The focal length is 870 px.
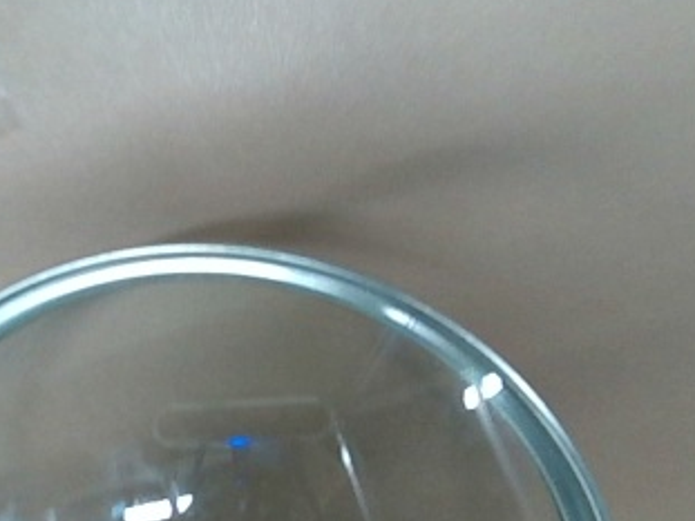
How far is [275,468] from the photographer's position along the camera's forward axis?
8.91 inches

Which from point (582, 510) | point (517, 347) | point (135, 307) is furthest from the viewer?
point (517, 347)

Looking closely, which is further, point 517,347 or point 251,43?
point 517,347

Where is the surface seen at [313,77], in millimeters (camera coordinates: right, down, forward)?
(-9, -45, 223)

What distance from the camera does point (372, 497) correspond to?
226mm

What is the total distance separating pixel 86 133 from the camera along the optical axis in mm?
220

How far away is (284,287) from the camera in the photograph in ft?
0.688

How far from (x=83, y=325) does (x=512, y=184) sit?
0.115 meters

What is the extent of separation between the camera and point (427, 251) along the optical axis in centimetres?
23.4

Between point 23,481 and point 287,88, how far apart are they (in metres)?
0.122

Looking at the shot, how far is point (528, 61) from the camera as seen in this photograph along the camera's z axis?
0.745 ft

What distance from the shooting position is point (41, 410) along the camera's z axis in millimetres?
212

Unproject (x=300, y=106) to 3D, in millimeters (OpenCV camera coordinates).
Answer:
(-12, -38, 224)

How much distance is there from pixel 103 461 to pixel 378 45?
0.127 m

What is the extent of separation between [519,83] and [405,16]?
3.3 cm

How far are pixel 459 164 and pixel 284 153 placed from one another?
44 millimetres

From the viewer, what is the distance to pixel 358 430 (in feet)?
0.732

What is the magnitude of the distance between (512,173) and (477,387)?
58 mm

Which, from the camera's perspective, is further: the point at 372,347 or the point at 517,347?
the point at 517,347

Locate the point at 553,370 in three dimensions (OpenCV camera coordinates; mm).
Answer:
(55, 30, 244)

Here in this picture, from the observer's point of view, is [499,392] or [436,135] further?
[436,135]

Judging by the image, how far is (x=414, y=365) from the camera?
0.714ft

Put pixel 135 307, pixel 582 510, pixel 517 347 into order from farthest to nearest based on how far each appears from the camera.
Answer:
1. pixel 517 347
2. pixel 135 307
3. pixel 582 510
